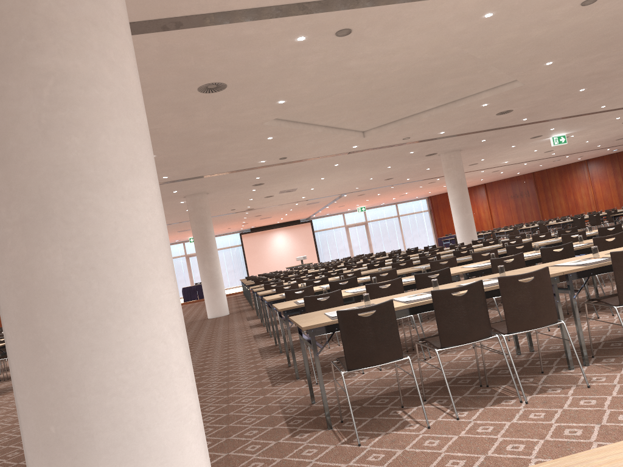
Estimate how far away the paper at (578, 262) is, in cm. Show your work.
Edges: (556, 266), (609, 258)
Actual size ≈ 49.8 cm
Size in pixels = √((609 - 556)² + (266 - 258)²) = 54 px
Focal length ≈ 540 px
Distance from the camera = focal length · actual size / size in pixels = 540 · 49.8 / 54 = 498.0 cm
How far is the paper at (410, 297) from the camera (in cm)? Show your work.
Edges: (395, 300), (431, 293)
Actual size ≈ 32.4 cm
Size in pixels = √((431 - 395)² + (300 - 293)²) = 37 px
Distance from the camera = focal length · actual size / size in pixels = 540 · 32.4 / 37 = 472.9 cm
